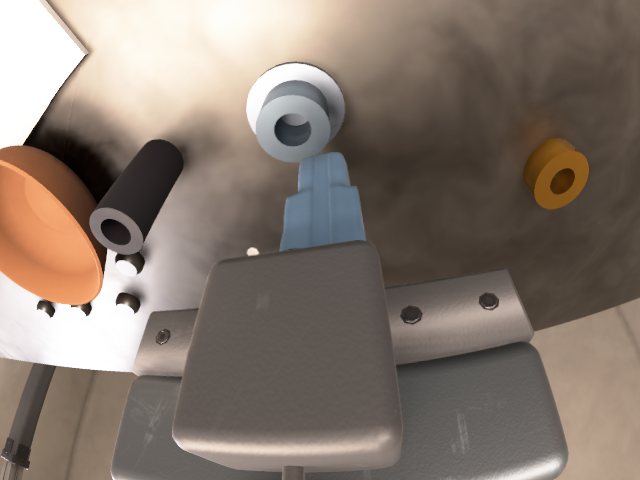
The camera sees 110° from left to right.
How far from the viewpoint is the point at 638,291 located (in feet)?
0.952

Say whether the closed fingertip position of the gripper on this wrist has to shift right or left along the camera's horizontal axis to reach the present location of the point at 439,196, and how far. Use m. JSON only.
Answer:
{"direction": "right", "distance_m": 0.070}

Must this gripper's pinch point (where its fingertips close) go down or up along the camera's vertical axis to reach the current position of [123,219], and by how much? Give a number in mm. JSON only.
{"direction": "down", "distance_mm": 20}

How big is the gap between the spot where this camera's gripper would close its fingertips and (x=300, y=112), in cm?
3.7

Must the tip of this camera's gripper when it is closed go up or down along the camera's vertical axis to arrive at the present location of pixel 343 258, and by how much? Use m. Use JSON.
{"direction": "down", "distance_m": 0.032}

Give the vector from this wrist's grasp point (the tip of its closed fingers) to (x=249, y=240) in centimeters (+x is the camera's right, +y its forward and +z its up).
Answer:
(-5.0, 6.3, -2.9)

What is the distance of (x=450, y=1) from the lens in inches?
4.58

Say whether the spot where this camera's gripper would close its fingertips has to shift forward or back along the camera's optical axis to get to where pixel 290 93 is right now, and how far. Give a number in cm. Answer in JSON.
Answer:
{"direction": "back", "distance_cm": 2.9}

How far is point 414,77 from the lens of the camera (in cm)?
14.4

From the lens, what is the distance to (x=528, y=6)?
11.2cm

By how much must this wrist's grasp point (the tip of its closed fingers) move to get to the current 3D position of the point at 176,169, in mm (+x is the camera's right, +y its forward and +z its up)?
(-81, 10, 9)

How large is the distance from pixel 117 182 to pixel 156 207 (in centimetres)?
2.3

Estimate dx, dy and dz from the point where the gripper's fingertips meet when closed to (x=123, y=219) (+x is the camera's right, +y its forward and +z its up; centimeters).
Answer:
(-8.6, -3.2, -2.0)

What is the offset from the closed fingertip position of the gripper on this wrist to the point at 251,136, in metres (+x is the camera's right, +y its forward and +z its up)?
(-0.039, 0.011, 0.026)

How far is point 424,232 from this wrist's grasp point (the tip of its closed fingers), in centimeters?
9.3

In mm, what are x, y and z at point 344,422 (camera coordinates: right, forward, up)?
(3, 35, -21)

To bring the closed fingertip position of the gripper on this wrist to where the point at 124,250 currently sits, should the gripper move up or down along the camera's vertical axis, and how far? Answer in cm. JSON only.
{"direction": "down", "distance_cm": 3.4}

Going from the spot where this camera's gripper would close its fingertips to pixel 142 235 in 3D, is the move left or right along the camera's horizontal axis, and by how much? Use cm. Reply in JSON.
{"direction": "left", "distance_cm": 8.0}

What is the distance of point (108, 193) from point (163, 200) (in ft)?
0.099

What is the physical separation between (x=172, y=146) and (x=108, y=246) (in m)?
0.065
